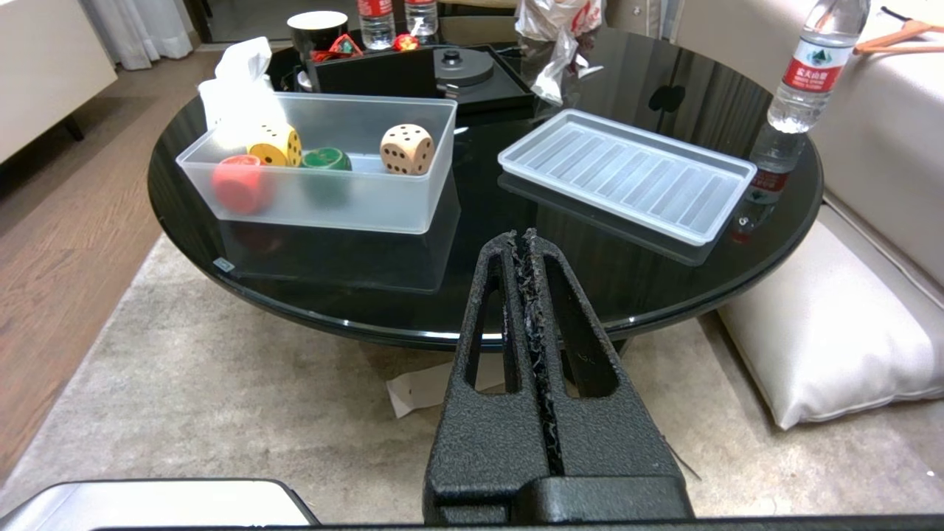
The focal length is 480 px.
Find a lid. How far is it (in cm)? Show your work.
Position in the image: (627, 173)
Endpoints: (522, 137), (733, 208)
Span in the image = √((733 − 522)² + (208 − 137)²) = 223 px
Physical span ≈ 26.4 cm
Depth = focal length × physical span ÷ span in the image = 480 × 26.4 ÷ 223 = 56.8 cm
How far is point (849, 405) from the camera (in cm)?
74.2
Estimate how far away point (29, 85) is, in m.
1.325
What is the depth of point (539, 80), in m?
0.737
